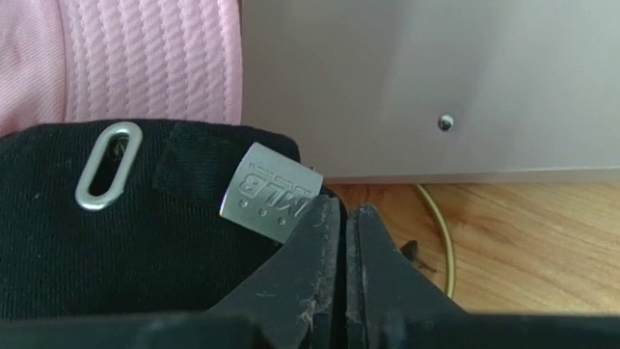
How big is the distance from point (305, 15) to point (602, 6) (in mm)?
153

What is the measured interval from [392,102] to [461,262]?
0.10 meters

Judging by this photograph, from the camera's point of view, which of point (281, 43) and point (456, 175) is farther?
point (281, 43)

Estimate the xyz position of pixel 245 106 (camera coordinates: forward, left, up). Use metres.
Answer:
(0.349, 0.035, 0.038)

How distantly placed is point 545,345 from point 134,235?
14.8 centimetres

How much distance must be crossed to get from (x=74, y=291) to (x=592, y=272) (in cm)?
25.7

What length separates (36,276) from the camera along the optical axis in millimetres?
161

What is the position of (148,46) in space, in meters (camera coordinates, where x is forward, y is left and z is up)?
(0.211, 0.054, 0.043)

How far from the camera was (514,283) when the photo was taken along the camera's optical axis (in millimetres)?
328

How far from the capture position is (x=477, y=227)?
33.2 cm

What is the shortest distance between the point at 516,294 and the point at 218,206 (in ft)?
0.70

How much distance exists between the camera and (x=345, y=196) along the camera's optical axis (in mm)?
353

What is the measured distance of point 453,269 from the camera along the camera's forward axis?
1.107 ft

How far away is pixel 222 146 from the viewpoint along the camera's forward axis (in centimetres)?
17.9

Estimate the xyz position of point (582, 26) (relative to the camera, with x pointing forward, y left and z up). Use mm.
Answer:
(294, -135, 73)

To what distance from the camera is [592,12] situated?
0.29 m

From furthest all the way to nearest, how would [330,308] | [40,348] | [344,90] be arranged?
[344,90]
[330,308]
[40,348]

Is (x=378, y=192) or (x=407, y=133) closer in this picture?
(x=407, y=133)

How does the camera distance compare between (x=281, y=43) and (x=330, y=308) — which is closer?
(x=330, y=308)

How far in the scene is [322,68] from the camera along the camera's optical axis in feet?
1.10

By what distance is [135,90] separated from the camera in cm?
21.4

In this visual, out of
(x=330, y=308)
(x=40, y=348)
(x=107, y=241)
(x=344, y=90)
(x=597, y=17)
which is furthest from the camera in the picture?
(x=344, y=90)

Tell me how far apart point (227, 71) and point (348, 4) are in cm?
13.5
